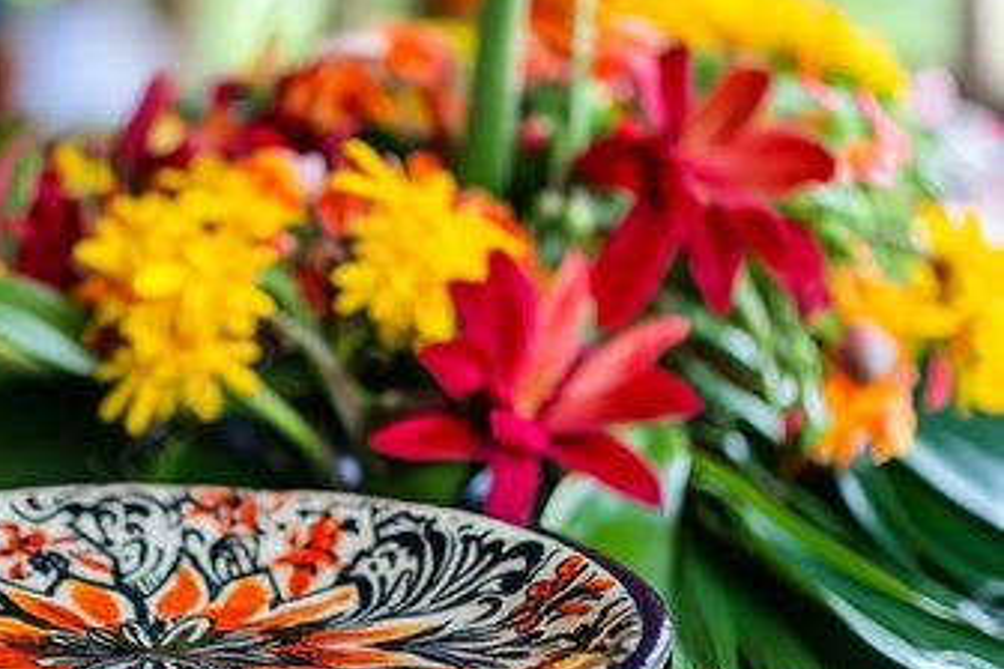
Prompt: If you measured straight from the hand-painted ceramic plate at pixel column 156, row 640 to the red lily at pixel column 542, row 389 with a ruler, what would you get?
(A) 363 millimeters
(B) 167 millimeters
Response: B

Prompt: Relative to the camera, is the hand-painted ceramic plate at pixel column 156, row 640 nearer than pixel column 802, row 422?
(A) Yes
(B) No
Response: A

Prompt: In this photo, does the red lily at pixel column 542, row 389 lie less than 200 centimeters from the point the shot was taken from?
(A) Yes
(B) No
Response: A

